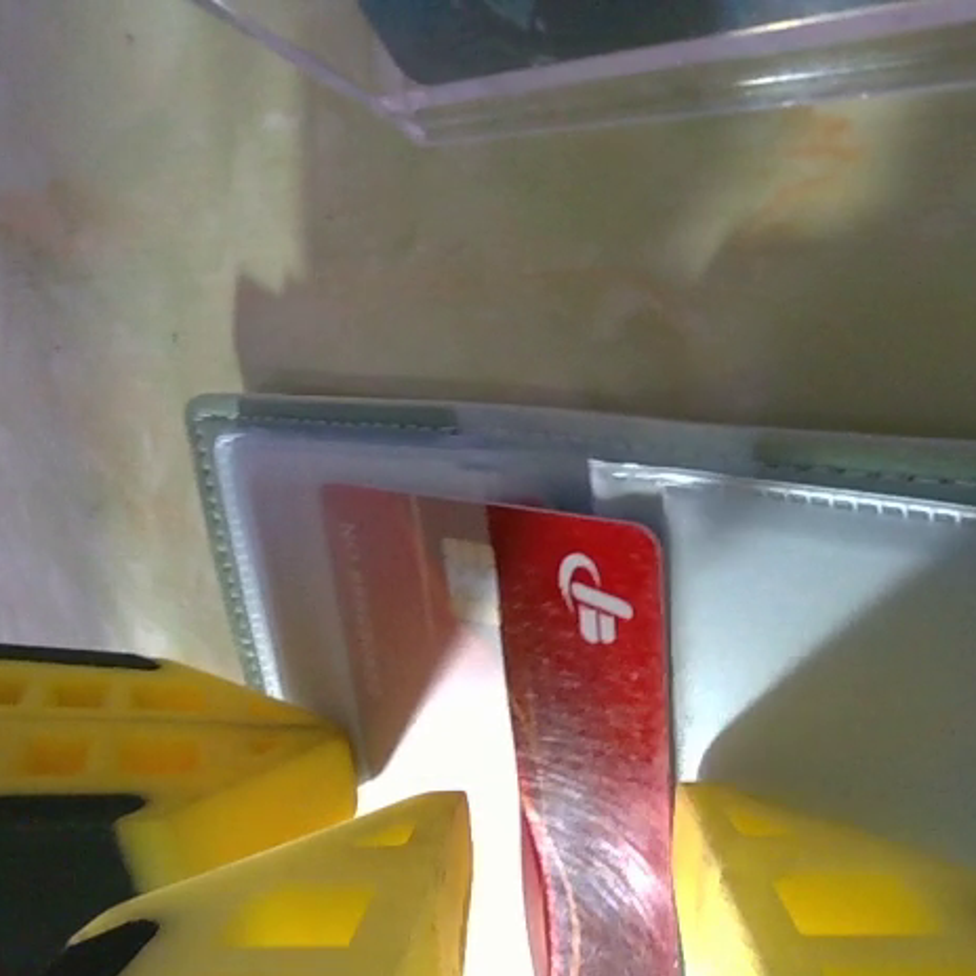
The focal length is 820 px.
<question>Where along the depth axis is the holder seen at column 972, row 632, counting from the camera?</question>
<answer>I'd say 72 mm.</answer>
<question>Tell me the up/down offset of the holder seen at column 972, row 632 relative to the end effector's line of sight in the wrist image.</question>
<answer>About 32 mm up.</answer>
<question>How far across, left or right, is the holder seen at column 972, row 632 from the jaws?</question>
<answer>It's 35 mm right.</answer>
